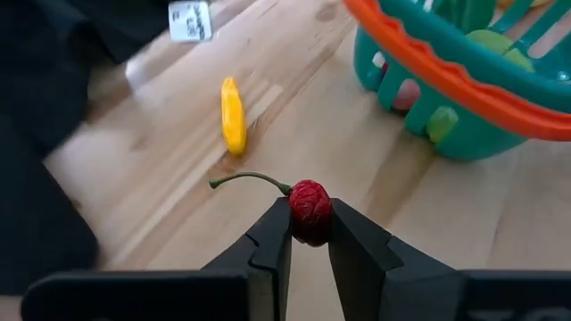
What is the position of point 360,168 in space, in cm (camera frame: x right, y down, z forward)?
(5.1, 0.4, 20.2)

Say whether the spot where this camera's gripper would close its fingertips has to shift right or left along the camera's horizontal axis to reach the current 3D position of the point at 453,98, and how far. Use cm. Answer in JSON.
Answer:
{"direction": "right", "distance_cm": 7.0}

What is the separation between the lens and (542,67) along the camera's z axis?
0.866 ft

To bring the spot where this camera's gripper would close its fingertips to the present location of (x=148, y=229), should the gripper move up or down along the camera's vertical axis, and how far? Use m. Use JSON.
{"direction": "down", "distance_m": 0.021}

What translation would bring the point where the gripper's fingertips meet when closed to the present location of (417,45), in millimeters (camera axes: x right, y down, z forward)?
(54, -77, 31)

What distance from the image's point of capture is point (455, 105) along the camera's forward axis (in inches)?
6.37

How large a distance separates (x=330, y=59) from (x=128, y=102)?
16.9 cm

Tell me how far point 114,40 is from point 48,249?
17.2 cm

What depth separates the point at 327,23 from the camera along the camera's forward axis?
27.9 cm

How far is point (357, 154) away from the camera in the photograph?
8.15 inches

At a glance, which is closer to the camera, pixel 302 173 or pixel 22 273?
pixel 22 273

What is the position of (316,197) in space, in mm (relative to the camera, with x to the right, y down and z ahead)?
(10, 12, 99)

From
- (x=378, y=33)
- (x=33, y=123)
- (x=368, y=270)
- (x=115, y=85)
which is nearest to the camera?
(x=368, y=270)

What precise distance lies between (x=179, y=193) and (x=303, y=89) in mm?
124

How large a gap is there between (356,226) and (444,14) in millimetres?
252

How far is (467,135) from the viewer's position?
17.4 cm

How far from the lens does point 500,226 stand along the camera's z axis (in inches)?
7.40

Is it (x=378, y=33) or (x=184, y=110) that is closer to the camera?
(x=378, y=33)

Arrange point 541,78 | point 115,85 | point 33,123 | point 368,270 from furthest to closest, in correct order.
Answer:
point 115,85 > point 33,123 > point 541,78 > point 368,270

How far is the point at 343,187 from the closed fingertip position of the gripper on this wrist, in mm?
89

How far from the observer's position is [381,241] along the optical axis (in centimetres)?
7.1

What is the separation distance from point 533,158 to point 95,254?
301 mm

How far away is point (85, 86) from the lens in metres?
0.203

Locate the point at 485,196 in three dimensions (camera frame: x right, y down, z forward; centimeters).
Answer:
(13.7, 2.3, 19.8)

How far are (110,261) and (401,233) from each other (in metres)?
0.172

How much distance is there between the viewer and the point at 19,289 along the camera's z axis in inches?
5.24

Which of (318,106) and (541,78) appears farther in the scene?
(318,106)
